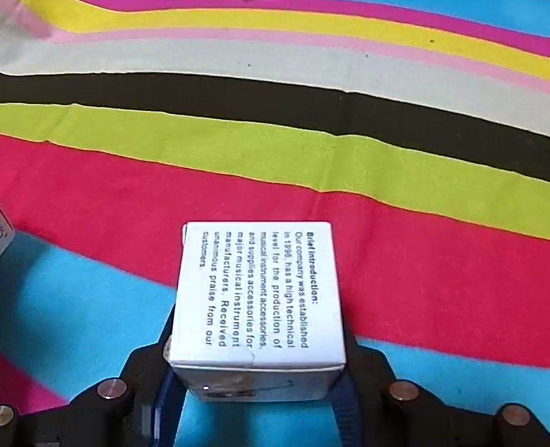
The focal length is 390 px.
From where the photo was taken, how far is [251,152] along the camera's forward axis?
0.207m

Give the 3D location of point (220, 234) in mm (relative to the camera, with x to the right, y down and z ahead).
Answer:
(-14, 3, 102)

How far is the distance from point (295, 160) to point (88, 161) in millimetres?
124

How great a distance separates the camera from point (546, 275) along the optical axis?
14.9 cm

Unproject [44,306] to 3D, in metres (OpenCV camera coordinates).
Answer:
(-0.107, 0.040, 0.157)

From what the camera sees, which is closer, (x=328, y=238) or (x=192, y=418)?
(x=328, y=238)

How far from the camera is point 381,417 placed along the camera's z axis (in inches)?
2.85

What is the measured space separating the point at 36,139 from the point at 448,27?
1.147 ft

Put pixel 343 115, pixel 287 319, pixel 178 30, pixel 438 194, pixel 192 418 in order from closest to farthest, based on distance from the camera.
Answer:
1. pixel 287 319
2. pixel 192 418
3. pixel 438 194
4. pixel 343 115
5. pixel 178 30

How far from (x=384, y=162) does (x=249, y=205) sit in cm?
7.4

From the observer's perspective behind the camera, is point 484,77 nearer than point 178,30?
Yes

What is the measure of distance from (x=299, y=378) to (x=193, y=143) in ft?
0.528

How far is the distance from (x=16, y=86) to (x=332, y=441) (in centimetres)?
37.4

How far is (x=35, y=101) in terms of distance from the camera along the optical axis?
26.8 cm

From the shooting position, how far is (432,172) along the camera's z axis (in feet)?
0.623

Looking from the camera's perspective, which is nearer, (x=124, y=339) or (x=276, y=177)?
(x=124, y=339)

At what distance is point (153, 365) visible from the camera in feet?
0.280

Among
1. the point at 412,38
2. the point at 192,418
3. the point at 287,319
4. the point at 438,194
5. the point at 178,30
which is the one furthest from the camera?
the point at 178,30

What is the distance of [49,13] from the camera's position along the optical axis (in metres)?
0.338

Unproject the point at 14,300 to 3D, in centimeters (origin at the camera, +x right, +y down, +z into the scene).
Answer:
(-12.7, 3.9, 15.9)

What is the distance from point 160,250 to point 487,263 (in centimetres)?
14.9

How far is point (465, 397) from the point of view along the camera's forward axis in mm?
124

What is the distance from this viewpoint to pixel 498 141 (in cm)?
20.2
